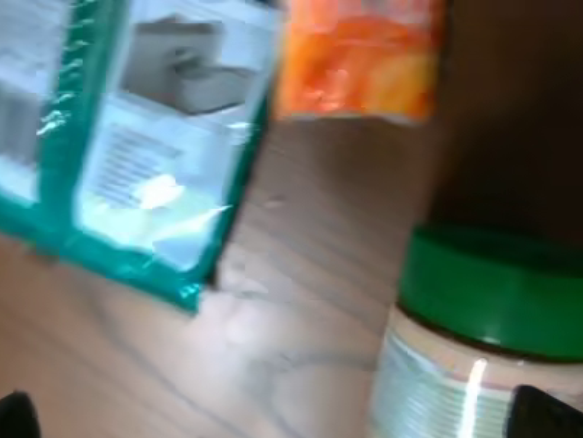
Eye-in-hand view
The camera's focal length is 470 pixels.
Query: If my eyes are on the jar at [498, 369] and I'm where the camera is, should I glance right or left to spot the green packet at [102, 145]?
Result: left
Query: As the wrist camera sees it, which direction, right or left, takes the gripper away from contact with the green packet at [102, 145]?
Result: right
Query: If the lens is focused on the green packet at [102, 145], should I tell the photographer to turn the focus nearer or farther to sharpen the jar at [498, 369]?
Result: nearer
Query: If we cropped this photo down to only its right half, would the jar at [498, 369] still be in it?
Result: yes
